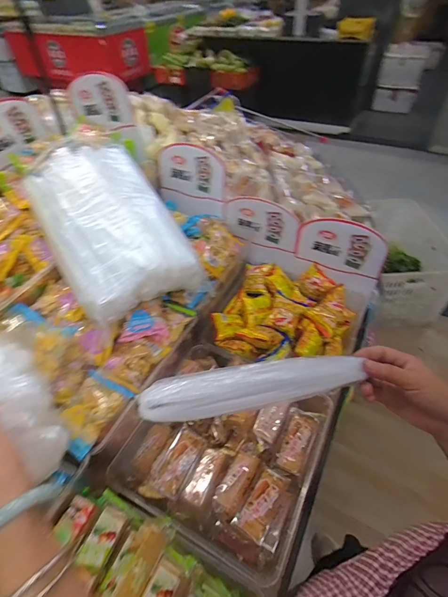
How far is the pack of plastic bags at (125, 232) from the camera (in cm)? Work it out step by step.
Opposite edges: (56, 146), (151, 299)
True size ≈ 32.1 cm
Size in the image = √((151 − 56)² + (299 − 146)²) = 180 px
Focal length ≈ 320 px
Depth = focal length × true size / size in the image = 320 × 32.1 / 180 = 57.1 cm
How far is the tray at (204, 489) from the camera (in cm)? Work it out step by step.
Opposite edges: (107, 483), (318, 483)
True size ≈ 36.5 cm
Size in the image = 318 − 107 = 211 px
Depth = focal length × true size / size in the image = 320 × 36.5 / 211 = 55.4 cm
